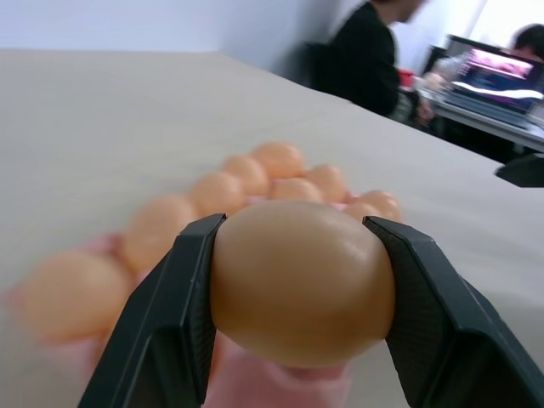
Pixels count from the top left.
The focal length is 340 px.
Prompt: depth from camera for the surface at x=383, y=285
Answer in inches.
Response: 3.1 inches.

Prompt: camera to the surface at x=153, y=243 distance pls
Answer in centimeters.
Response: 15.9 centimeters.

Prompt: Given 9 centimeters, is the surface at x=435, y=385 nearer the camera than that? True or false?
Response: True.

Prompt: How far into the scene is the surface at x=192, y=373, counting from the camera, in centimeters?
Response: 6.4 centimeters.

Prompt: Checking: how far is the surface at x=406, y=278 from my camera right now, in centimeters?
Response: 7.4 centimeters.

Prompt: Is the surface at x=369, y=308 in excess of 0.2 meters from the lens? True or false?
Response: False.

